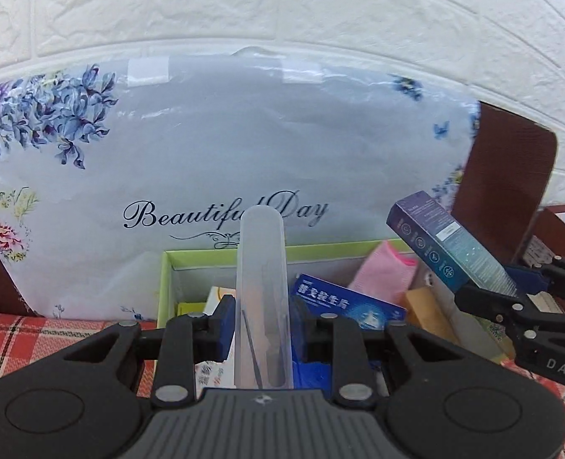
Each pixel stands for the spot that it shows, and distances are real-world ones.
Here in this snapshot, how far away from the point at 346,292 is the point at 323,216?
7.2 cm

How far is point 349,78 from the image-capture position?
21.1 cm

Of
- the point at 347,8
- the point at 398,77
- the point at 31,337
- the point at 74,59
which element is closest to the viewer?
the point at 74,59

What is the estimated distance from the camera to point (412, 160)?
0.861ft

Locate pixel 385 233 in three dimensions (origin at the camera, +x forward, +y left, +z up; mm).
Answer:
(305, -105, -4)

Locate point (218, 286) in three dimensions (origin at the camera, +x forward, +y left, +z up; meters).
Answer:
(0.288, 0.061, -0.054)

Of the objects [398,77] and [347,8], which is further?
[398,77]

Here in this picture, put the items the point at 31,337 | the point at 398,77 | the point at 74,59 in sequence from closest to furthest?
the point at 74,59, the point at 398,77, the point at 31,337

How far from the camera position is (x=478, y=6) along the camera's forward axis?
0.201 meters

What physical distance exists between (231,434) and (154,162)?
8.06 inches

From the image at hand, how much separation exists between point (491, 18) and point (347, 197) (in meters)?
0.254

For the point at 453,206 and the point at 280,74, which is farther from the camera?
the point at 453,206

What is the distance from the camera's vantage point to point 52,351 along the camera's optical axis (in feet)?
0.797

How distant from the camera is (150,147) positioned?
0.205m

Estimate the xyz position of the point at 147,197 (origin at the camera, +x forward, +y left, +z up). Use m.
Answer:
(0.227, 0.105, 0.025)

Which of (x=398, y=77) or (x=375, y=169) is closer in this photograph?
(x=398, y=77)

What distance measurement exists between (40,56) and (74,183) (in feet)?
0.366

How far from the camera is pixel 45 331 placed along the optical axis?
0.260 m

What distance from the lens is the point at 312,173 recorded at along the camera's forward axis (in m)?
0.249

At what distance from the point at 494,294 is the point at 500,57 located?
0.857ft

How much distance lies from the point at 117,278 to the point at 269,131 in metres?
0.197

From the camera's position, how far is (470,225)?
0.336 meters

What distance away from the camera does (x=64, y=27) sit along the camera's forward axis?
6.01 inches
